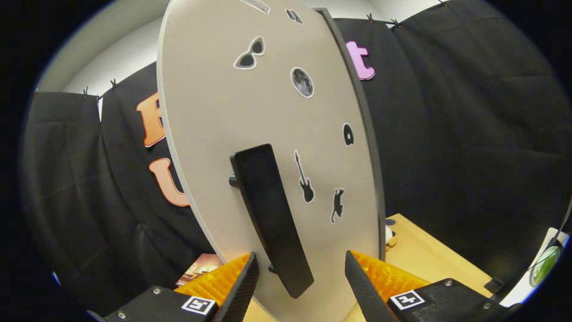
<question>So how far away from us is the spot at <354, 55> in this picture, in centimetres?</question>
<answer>roughly 84.0 cm</answer>
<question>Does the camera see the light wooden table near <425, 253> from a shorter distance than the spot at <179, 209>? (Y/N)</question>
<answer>Y</answer>
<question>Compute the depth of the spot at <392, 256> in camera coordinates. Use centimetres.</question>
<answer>roughly 58.6 cm</answer>
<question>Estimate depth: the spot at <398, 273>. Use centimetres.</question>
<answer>roughly 8.8 cm</answer>
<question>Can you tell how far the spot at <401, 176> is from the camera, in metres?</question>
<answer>roughly 0.914 m</answer>
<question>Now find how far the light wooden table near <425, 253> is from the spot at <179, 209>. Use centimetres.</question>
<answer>roughly 108.7 cm</answer>
